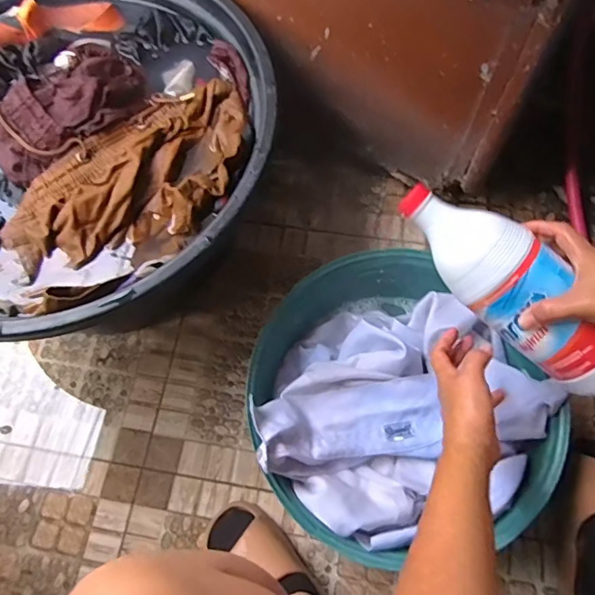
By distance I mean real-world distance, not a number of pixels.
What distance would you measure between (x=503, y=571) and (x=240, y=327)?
0.473m

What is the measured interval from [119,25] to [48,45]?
0.102m

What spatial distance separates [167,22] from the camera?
27.48 inches

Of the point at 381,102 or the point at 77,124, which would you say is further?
the point at 381,102

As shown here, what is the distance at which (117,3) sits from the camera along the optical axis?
0.729 meters

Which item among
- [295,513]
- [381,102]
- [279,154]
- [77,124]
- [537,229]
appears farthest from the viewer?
[279,154]

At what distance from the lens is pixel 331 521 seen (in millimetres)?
544

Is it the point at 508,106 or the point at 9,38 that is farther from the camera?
the point at 9,38

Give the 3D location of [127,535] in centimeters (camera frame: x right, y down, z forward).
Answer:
(-22.5, 31.5, 65.1)

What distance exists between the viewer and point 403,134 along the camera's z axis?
71.4cm

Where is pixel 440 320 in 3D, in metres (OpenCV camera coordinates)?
(0.187, 0.031, 0.648)

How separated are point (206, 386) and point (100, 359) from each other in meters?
0.167

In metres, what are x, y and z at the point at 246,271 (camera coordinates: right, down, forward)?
(-0.080, -0.040, 0.776)

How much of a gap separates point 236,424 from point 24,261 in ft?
1.128

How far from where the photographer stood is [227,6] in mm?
664

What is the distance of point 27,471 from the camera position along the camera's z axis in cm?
68.2

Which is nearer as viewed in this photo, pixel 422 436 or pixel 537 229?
pixel 537 229

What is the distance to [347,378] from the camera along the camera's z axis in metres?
0.636

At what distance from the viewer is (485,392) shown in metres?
0.431

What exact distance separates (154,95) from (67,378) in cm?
42.4

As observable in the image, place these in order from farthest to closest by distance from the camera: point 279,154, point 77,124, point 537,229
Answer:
point 279,154, point 77,124, point 537,229

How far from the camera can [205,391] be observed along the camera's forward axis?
0.722m

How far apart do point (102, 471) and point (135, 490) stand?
5.5 cm
